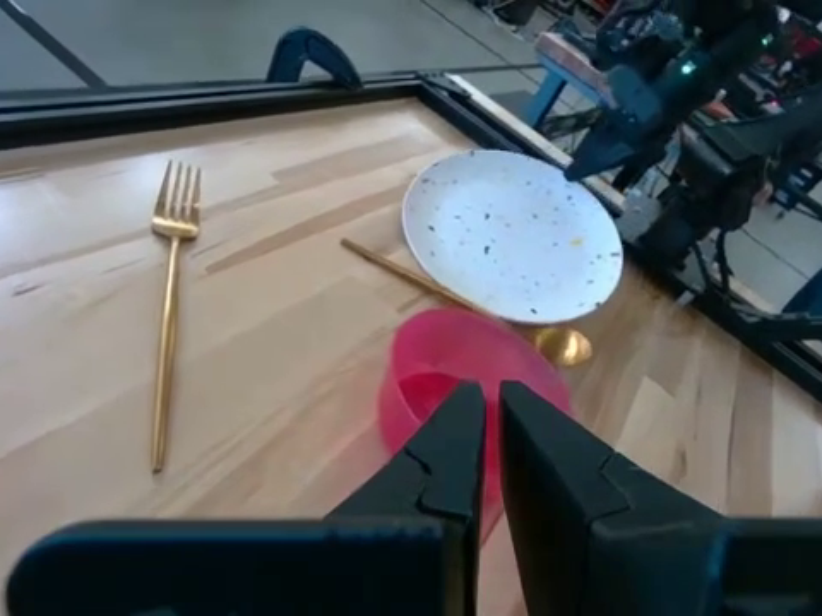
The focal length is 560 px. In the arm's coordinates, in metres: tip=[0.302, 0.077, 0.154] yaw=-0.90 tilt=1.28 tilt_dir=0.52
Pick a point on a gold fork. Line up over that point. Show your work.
Gold fork: at (177, 225)
Where the gripper would land: below the picture
Offset right in the picture ≈ -0.126 m
Offset up in the picture ≈ 0.238 m
Picture right, in the arm's axes = (cos(yaw), sin(yaw)) = (cos(-0.90), sin(-0.90)) = (0.622, -0.783)
Picture up, in the arm's axes = (-sin(yaw), cos(yaw)) = (0.783, 0.622)
Move = offset right * picture right + offset up * picture up = -0.126 * (0.622, -0.783) + 0.238 * (0.783, 0.622) = (0.108, 0.247) m
Target = tip + move = (0.302, 0.077) + (0.108, 0.247) = (0.410, 0.324) m
Length of the move = sqrt(0.108^2 + 0.247^2) = 0.270 m
Lined up to begin with (within 0.02 m)? 0.270 >= 0.02, so no
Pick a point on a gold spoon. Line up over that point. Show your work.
Gold spoon: at (560, 343)
Where the gripper would land: below the picture
Offset right in the picture ≈ 0.156 m
Offset up in the picture ≈ 0.249 m
Picture right, in the arm's axes = (cos(yaw), sin(yaw)) = (cos(-0.90), sin(-0.90)) = (0.622, -0.783)
Picture up, in the arm's axes = (-sin(yaw), cos(yaw)) = (0.783, 0.622)
Move = offset right * picture right + offset up * picture up = 0.156 * (0.622, -0.783) + 0.249 * (0.783, 0.622) = (0.292, 0.033) m
Target = tip + move = (0.302, 0.077) + (0.292, 0.033) = (0.594, 0.110) m
Length of the move = sqrt(0.292^2 + 0.033^2) = 0.294 m
Lined up to begin with (within 0.02 m)? 0.294 >= 0.02, so no
